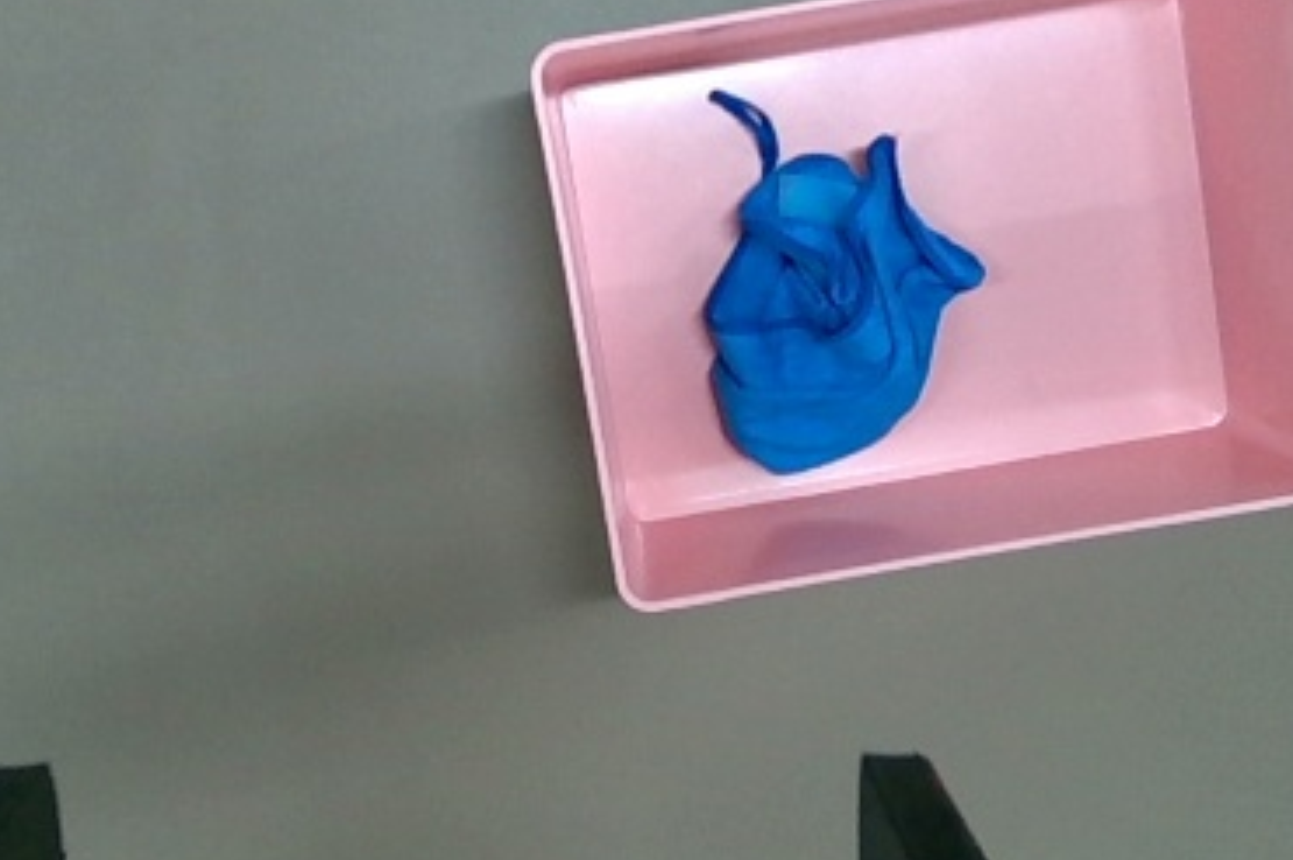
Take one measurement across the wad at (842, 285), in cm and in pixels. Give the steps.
Real size ~ 11.9 cm
Opposite edges: (715, 281), (966, 290)
Size in the image = sqrt((966 - 715)**2 + (290 - 281)**2) = 251 px
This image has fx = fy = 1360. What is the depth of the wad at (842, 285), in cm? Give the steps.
Depth = focal length * real size / size in the image = 1360 * 11.9 / 251 = 64.5 cm
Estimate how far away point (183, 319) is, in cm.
65.7
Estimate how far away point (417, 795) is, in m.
0.681
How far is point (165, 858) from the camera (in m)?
0.686
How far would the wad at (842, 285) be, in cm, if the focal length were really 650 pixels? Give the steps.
Depth = focal length * real size / size in the image = 650 * 11.9 / 251 = 30.8 cm
